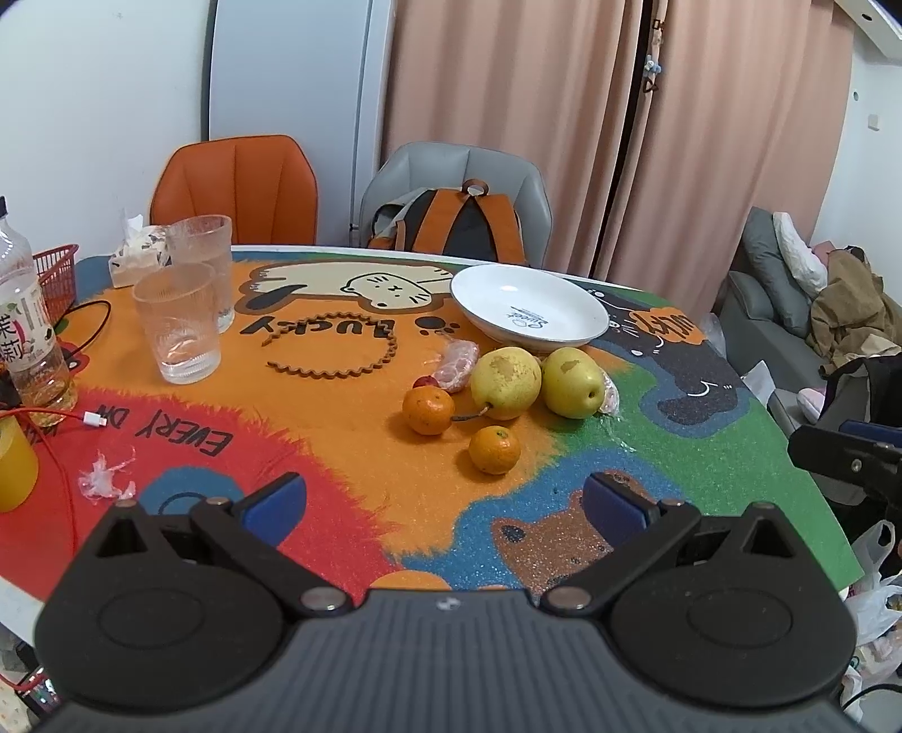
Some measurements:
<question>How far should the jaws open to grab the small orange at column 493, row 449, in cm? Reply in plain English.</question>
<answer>The small orange at column 493, row 449 has a width of 3.8 centimeters.</answer>
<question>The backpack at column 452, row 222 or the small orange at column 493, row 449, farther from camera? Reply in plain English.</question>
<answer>Of the backpack at column 452, row 222 and the small orange at column 493, row 449, the camera is farther from the backpack.</answer>
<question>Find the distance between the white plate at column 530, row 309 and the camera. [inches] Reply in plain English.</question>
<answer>Seen from the camera, the white plate at column 530, row 309 lies at a depth of 22.2 inches.</answer>
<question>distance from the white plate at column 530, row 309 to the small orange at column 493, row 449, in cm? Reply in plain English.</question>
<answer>The distance separating the white plate at column 530, row 309 and the small orange at column 493, row 449 is roughly 30.0 centimeters.</answer>
